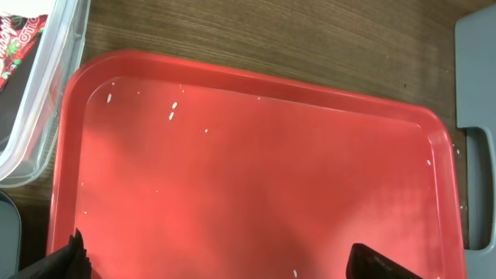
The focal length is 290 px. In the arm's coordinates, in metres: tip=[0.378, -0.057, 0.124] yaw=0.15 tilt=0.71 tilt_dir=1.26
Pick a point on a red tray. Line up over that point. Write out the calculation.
Red tray: at (221, 195)
Going straight down, the gripper lands at: (153, 228)
Error right in the image ~ 0.055 m
Error up in the image ~ 0.026 m
Image right, in the arm's axes = (cos(yaw), sin(yaw)) = (cos(0.15), sin(0.15)) = (0.989, 0.149)
Image up, in the arm's axes = (-sin(yaw), cos(yaw)) = (-0.149, 0.989)
Move = error right * image right + error up * image up = 0.055 * (0.989, 0.149) + 0.026 * (-0.149, 0.989) = (0.051, 0.034) m
New position = tip + move = (0.378, -0.057) + (0.051, 0.034) = (0.429, -0.023) m
Length of the move = sqrt(0.051**2 + 0.034**2) = 0.061 m
Already lined up (within 0.02 m)? 0.061 >= 0.02, so no
